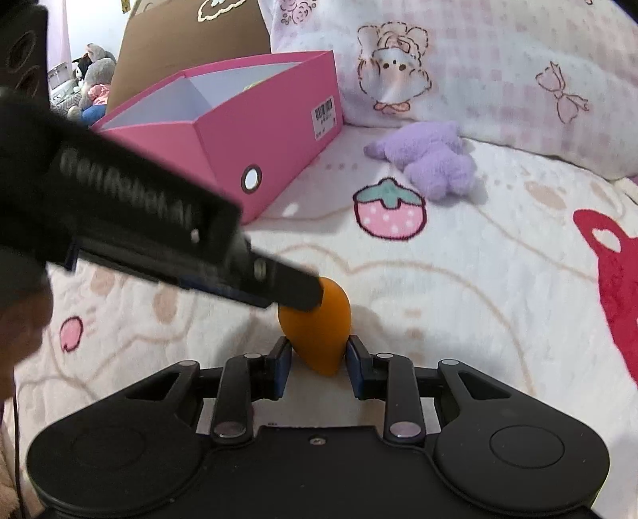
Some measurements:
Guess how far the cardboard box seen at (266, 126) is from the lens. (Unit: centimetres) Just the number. 22
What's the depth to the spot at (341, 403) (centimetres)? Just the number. 14
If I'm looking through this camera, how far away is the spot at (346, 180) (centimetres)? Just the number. 27
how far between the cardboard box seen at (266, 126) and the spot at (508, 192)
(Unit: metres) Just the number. 0.22
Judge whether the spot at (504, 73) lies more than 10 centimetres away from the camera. yes
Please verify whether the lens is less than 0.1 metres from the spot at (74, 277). no
